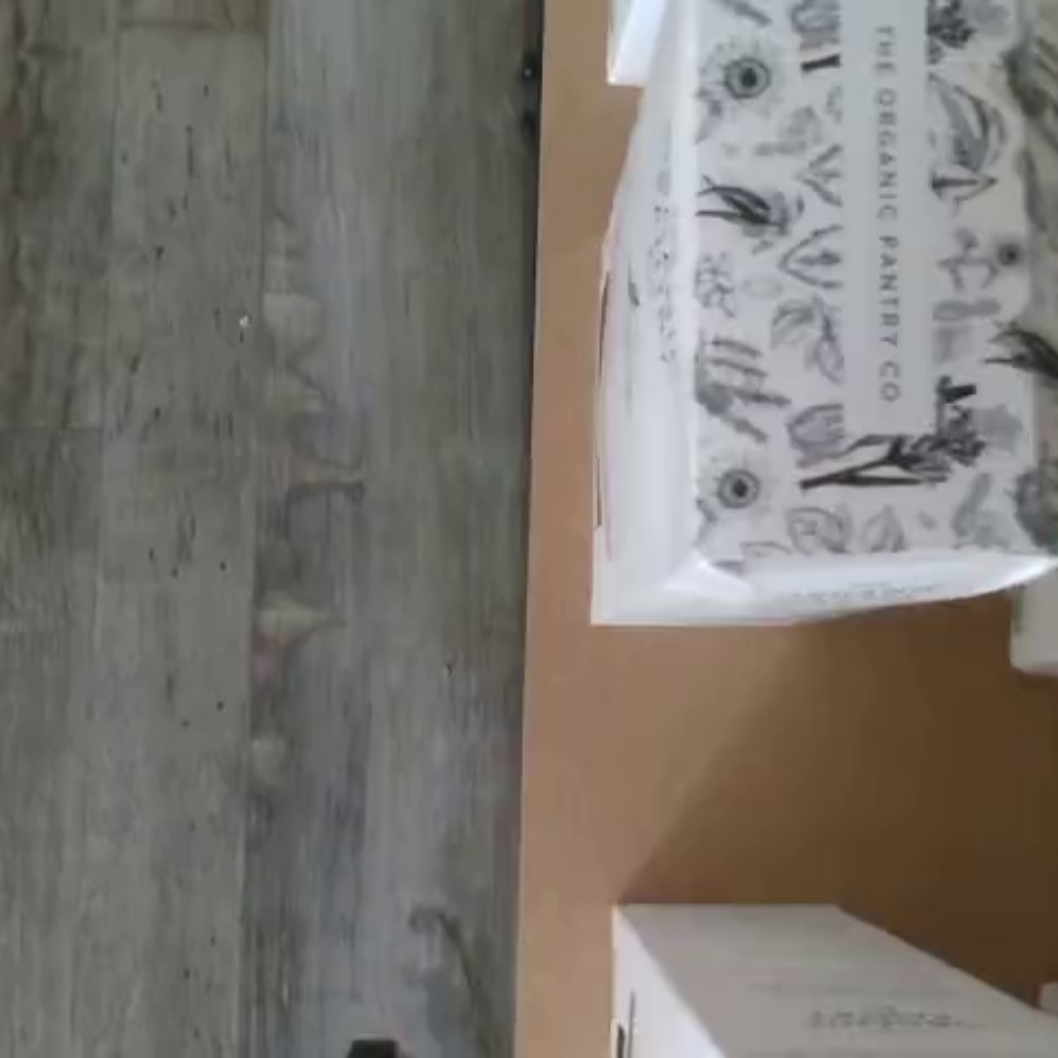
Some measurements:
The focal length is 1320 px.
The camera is 15.7 inches above the tabletop.
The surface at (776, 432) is 7.2 inches above the tabletop.
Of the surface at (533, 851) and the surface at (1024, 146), the surface at (533, 851) is lower.
